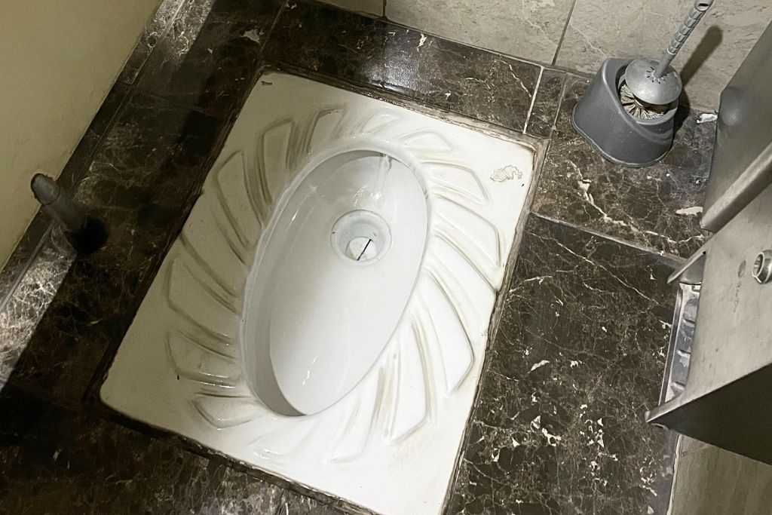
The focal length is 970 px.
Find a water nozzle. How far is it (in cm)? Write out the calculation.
Position in the image: (68, 215)
Edges: (32, 177), (99, 247)
Size in the image = √((99 - 32)² + (247 - 177)²) = 97 px
Real size ≈ 11.0 cm
Depth = focal length · real size / size in the image = 970 · 11.0 / 97 = 110.0 cm
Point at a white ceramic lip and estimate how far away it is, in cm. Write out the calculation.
Position in the image: (327, 286)
Edges: (279, 412), (383, 154)
Size in the image = √((383 - 279)² + (412 - 154)²) = 278 px
Real size ≈ 34.2 cm
Depth = focal length · real size / size in the image = 970 · 34.2 / 278 = 119.3 cm
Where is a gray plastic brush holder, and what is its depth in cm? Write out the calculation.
Position in the image: (619, 122)
Edges: (588, 87), (656, 161)
Size in the image = √((656 - 588)² + (161 - 87)²) = 100 px
Real size ≈ 12.3 cm
Depth = focal length · real size / size in the image = 970 · 12.3 / 100 = 119.3 cm
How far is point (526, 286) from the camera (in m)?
1.15
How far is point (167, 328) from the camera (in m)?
1.10
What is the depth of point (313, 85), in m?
1.25
